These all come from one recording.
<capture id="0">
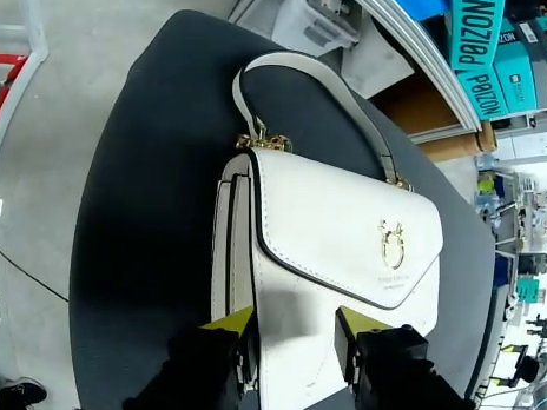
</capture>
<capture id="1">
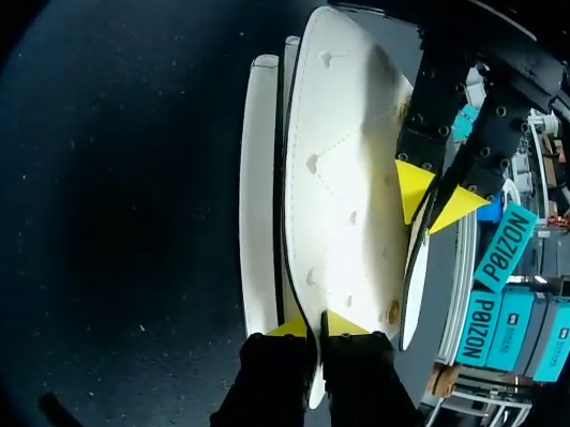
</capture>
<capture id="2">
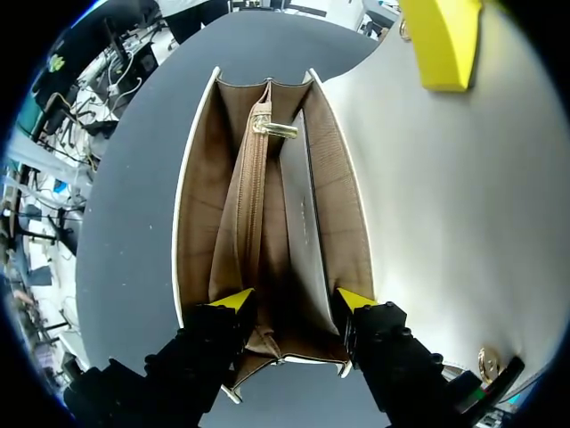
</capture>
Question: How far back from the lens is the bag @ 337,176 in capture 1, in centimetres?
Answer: About 10.0 centimetres.

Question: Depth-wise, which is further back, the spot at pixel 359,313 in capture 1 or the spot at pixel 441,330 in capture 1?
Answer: I think the spot at pixel 441,330 in capture 1.

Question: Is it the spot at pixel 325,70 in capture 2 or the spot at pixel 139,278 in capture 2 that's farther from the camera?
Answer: Probably the spot at pixel 325,70 in capture 2.

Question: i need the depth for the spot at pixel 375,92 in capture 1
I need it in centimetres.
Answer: Maybe 11.2 centimetres.

